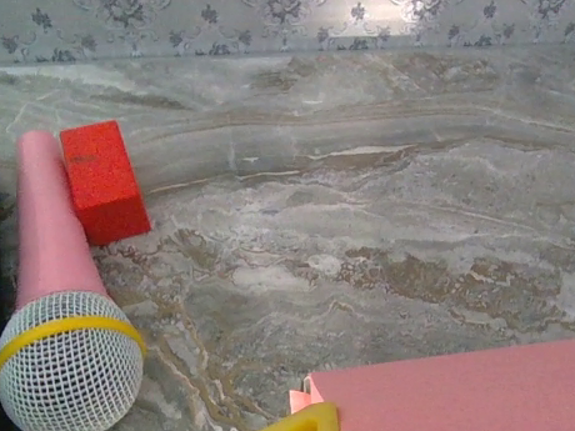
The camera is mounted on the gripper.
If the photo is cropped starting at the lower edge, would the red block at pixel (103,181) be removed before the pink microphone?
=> no
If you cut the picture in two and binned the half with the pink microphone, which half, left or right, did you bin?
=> left
